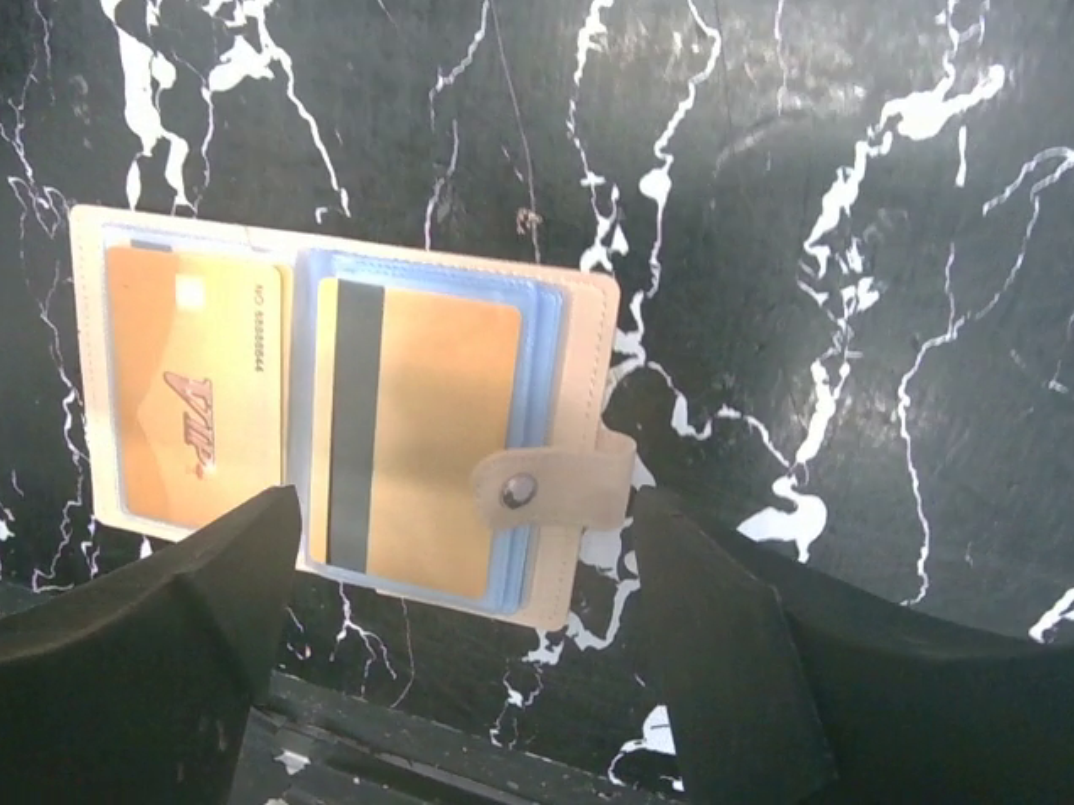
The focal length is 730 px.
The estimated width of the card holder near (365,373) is 10 centimetres.
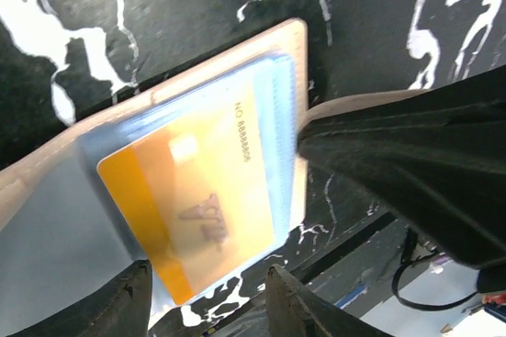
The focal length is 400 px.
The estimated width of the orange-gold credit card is 5 centimetres.
